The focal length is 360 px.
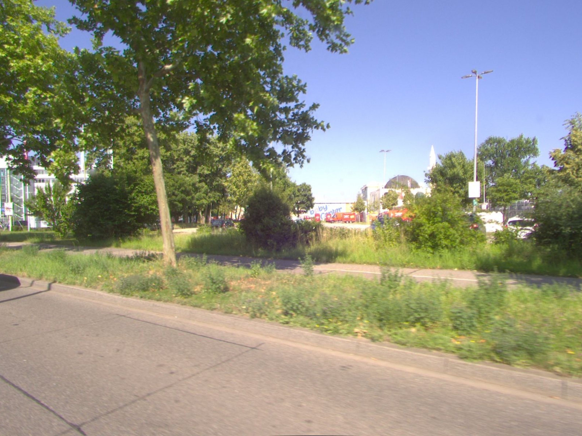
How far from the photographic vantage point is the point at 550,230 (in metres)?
10.6

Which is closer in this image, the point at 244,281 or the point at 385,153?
the point at 244,281

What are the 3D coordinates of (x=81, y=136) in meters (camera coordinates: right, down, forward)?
(-5.97, -2.23, 10.64)

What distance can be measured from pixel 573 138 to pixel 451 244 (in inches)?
373

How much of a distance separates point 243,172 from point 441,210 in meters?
18.8

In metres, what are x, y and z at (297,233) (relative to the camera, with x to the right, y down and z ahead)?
(0.30, 0.69, 16.36)

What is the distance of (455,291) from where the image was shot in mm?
6487

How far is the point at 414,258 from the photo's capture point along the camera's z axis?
1182cm

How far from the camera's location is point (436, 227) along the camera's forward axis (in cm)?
1203

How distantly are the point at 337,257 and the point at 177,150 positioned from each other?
6108 centimetres

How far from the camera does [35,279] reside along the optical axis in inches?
371

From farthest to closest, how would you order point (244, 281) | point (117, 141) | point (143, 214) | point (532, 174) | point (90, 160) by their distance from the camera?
point (90, 160) > point (532, 174) > point (143, 214) > point (117, 141) > point (244, 281)

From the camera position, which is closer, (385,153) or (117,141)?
(117,141)

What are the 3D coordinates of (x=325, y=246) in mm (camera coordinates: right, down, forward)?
(1407, 1130, 14531)

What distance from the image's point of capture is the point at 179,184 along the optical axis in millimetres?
58308

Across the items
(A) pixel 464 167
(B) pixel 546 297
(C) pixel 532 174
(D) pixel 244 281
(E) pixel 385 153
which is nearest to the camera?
(B) pixel 546 297

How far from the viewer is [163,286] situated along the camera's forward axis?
7.63 m

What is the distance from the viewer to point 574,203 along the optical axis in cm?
1034

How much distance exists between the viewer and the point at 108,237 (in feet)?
81.3

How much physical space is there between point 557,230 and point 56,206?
3423 cm

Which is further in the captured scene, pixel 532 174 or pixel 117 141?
pixel 532 174

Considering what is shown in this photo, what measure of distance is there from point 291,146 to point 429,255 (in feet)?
19.6

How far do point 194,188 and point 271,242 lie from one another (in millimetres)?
56582
